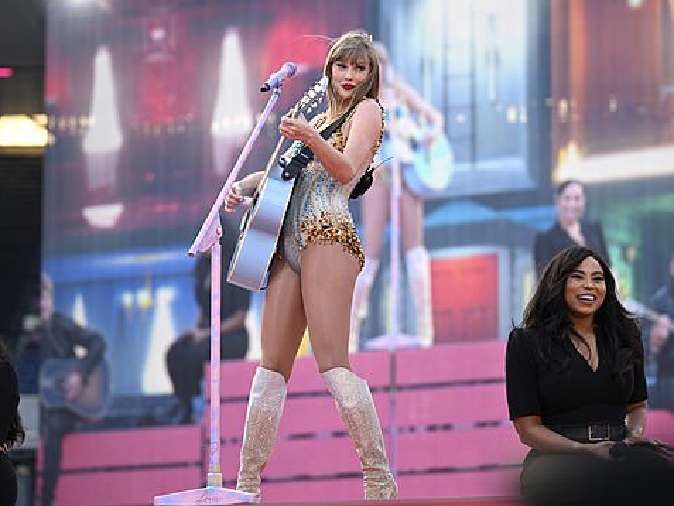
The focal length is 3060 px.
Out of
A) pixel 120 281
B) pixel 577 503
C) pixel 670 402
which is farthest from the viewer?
pixel 120 281

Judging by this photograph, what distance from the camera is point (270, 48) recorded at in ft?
75.7

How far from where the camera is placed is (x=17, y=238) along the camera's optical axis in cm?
3756

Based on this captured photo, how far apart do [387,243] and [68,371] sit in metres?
3.27

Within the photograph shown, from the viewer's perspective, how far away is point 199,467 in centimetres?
2267

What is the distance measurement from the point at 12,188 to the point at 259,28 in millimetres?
15833

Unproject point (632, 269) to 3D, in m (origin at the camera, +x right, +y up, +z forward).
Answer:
(1.98, -0.11, 20.49)

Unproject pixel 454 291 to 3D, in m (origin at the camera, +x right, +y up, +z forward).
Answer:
(0.82, -0.27, 21.34)

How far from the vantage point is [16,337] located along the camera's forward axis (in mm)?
34629

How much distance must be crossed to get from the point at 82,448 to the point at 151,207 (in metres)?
1.93

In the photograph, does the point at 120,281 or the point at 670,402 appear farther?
the point at 120,281

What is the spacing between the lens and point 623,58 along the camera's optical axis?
21045 millimetres

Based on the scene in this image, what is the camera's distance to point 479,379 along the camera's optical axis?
20981 millimetres

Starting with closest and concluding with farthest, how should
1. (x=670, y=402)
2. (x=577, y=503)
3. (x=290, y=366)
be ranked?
(x=577, y=503) < (x=290, y=366) < (x=670, y=402)

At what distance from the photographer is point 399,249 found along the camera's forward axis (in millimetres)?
21567

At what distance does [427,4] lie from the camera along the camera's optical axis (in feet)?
72.0

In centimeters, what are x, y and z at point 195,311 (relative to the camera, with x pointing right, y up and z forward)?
(-107, -44, 2304)

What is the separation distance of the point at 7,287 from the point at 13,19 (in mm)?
6579

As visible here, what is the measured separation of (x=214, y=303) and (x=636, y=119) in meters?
13.6

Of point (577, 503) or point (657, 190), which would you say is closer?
point (577, 503)

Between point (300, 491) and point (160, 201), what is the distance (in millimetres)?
2943

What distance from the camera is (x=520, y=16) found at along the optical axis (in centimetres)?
2148
